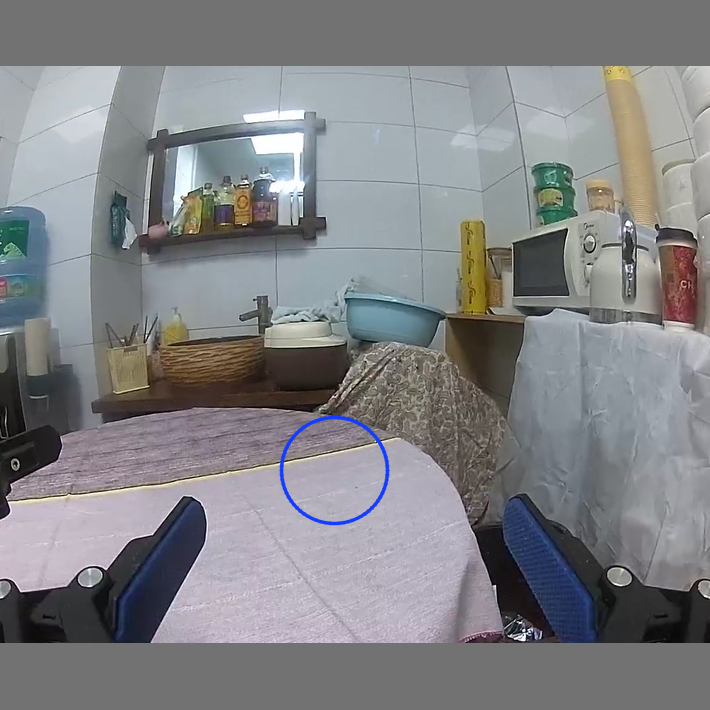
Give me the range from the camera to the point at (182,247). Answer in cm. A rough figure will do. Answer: 139 cm.
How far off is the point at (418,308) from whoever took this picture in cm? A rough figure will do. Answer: 112 cm.
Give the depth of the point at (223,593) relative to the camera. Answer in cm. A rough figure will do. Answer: 25 cm.
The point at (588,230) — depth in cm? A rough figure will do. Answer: 74 cm.
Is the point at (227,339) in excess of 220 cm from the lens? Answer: No.
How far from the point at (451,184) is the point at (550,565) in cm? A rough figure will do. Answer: 168 cm.
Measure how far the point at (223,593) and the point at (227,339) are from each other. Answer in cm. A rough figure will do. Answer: 117 cm.
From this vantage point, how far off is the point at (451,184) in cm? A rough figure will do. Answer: 149 cm.
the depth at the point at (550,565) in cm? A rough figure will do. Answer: 7 cm.
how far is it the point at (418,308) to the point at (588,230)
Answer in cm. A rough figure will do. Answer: 56 cm.
